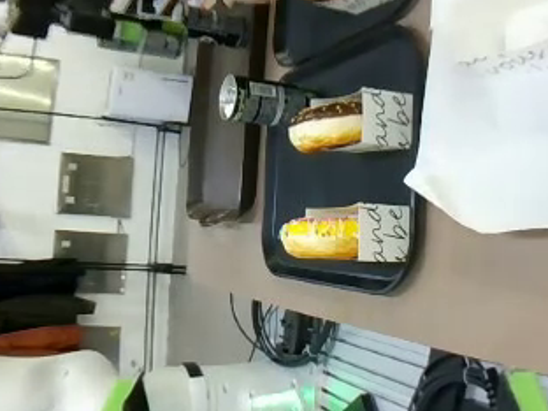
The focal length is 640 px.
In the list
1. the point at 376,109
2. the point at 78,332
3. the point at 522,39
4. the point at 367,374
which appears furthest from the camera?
the point at 78,332

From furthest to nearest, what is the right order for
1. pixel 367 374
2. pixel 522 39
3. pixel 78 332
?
pixel 78 332 > pixel 367 374 > pixel 522 39

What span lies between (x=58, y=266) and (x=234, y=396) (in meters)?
2.90

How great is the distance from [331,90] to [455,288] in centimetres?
27.1

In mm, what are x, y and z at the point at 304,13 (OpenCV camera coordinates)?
(35, -223, 721)

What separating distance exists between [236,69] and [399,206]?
16.95 inches

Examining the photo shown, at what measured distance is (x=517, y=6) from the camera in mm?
402

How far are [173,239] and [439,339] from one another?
3.44m

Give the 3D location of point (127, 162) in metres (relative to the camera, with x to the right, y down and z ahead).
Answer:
(-0.886, -0.261, 3.797)

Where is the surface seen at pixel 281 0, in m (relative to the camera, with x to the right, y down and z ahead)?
(0.009, -0.258, 0.780)

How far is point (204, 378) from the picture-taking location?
94.6 centimetres

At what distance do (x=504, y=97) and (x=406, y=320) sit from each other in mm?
226

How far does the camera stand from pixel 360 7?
596 millimetres

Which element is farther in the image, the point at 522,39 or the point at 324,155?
the point at 324,155

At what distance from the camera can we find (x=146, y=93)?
3730 mm

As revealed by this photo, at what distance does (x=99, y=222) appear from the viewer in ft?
12.29

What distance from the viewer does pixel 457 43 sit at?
0.45 m

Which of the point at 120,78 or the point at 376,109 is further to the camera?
the point at 120,78

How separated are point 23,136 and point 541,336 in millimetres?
3665

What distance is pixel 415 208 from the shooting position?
542 millimetres

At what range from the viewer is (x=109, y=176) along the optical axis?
3.77 m

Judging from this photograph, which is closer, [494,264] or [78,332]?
[494,264]

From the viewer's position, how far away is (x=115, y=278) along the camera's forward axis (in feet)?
12.30
